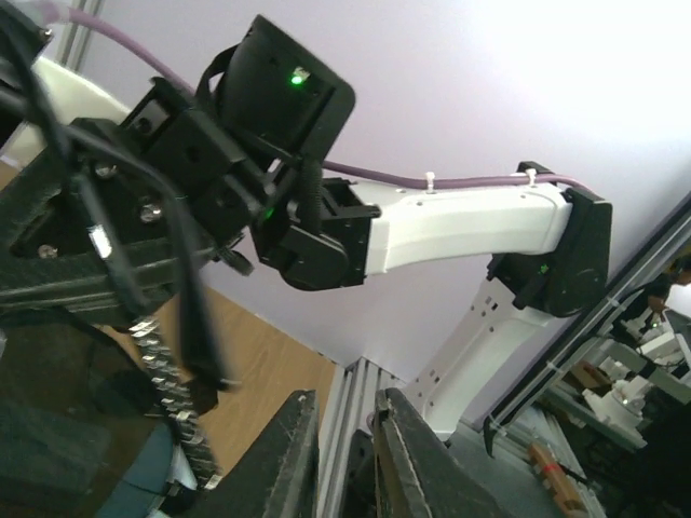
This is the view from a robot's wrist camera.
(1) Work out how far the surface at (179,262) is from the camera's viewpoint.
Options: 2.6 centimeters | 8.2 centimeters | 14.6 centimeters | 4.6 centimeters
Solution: 14.6 centimeters
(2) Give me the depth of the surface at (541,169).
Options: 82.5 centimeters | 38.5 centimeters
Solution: 38.5 centimeters
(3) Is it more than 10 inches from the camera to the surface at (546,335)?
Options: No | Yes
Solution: Yes
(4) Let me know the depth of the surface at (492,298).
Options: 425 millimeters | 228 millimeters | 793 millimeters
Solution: 425 millimeters
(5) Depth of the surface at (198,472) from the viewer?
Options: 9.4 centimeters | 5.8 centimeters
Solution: 9.4 centimeters
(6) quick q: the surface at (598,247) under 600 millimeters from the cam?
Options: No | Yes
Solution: Yes
